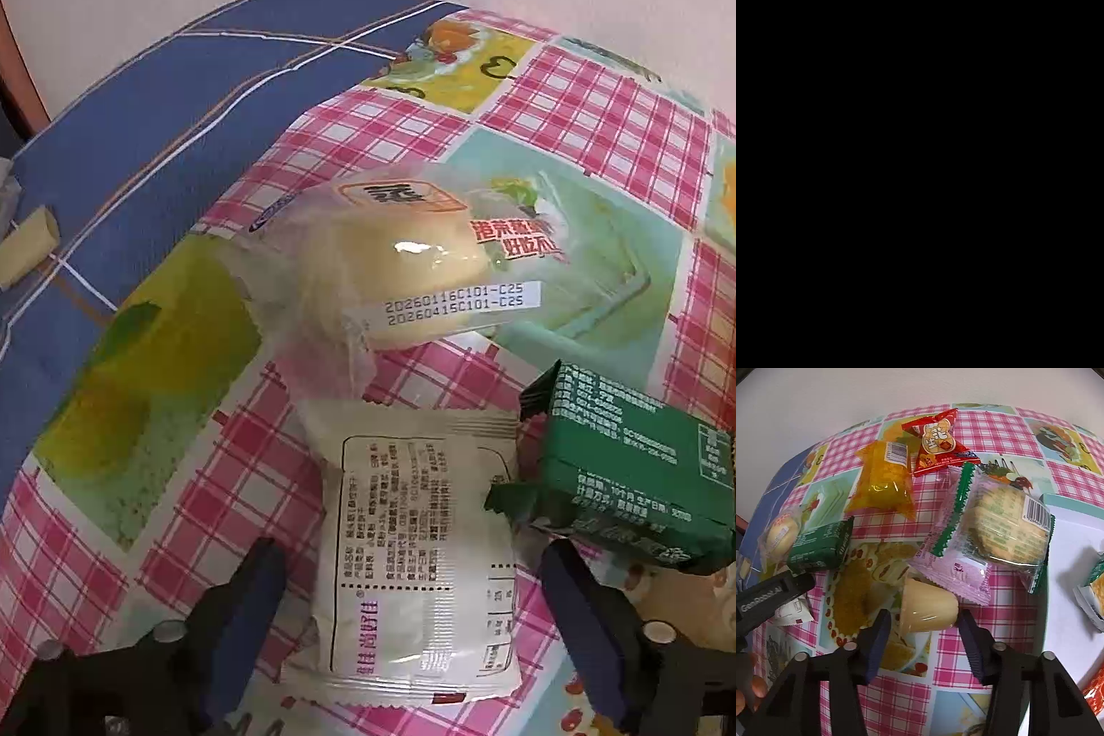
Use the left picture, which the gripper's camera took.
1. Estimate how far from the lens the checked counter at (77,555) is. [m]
0.117 m
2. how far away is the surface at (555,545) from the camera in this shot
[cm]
9.8 cm
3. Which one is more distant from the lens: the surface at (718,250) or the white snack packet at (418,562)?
the surface at (718,250)
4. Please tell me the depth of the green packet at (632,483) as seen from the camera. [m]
0.091 m
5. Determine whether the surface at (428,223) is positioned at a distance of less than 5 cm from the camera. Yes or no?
no
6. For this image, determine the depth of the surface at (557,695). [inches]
3.7 in
